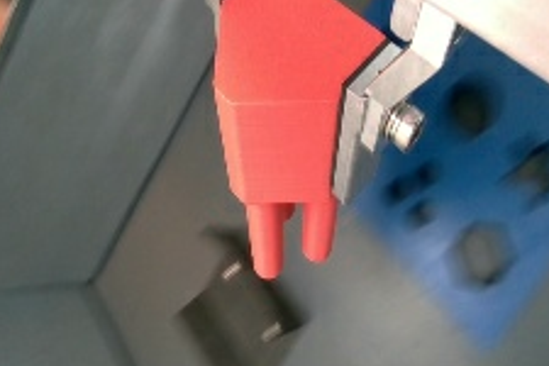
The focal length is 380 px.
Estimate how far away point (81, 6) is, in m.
0.468
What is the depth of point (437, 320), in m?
0.375
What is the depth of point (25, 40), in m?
0.470
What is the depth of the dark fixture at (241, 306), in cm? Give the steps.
True size ≈ 11.5 cm
Edges: (194, 342), (272, 284)
Apparent size = √((272 − 194)² + (342 − 284)²) = 97 px
Depth = focal length × true size / apparent size = 380 × 11.5 / 97 = 45.1 cm
